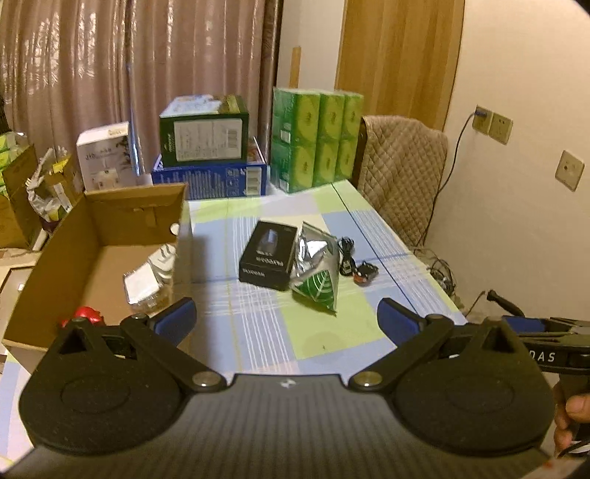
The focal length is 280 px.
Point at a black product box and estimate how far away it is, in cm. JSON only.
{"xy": [267, 257], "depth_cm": 44.6}
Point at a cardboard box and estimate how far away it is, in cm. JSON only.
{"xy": [111, 230], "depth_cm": 46.0}
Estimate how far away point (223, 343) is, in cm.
35.5
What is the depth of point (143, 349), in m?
0.069
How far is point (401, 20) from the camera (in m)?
0.630
